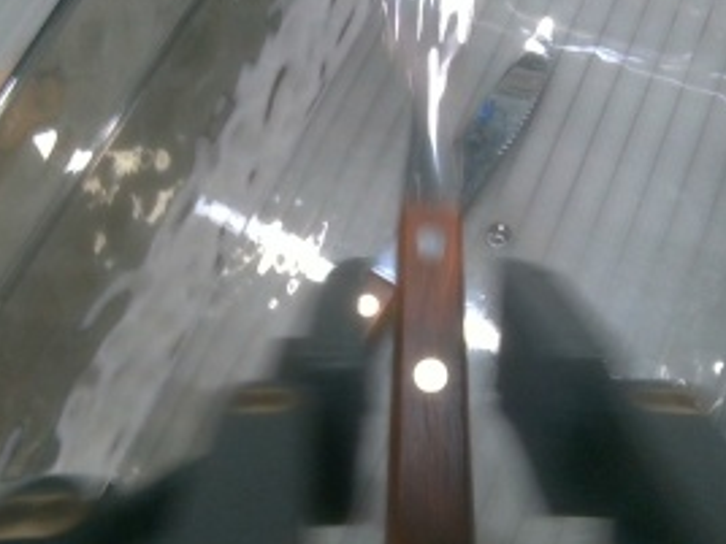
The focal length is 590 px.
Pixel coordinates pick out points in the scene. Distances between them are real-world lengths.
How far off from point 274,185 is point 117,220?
0.068 m

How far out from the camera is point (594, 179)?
186mm

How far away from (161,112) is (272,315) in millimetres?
74

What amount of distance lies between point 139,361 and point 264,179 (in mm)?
66

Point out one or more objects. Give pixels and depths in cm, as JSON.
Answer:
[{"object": "dark blade", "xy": [502, 109], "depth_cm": 19.7}, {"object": "brown riveted handle", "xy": [429, 456], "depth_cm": 8.5}]

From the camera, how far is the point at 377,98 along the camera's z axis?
0.204m

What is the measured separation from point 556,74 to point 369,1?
2.76 inches

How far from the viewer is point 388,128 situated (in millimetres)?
200

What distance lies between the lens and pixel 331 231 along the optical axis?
191mm

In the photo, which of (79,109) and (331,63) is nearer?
(79,109)

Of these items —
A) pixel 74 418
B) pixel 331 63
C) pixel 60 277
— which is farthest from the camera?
pixel 331 63

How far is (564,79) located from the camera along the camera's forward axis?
0.650 feet

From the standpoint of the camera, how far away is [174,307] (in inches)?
6.65

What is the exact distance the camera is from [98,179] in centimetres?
12.3

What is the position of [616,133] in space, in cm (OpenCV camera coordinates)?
(8.3, -4.5, 19.0)

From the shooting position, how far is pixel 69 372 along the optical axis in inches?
5.38

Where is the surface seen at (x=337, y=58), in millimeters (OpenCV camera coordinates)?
(-9, -73, 200)

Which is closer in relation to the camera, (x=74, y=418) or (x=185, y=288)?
(x=74, y=418)
